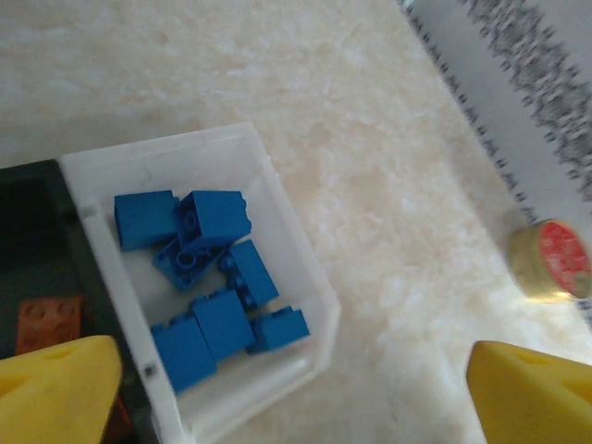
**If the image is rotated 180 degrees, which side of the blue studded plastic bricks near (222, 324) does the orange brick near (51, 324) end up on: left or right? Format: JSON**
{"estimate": "right"}

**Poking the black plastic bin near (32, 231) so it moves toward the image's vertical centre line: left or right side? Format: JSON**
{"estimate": "left"}

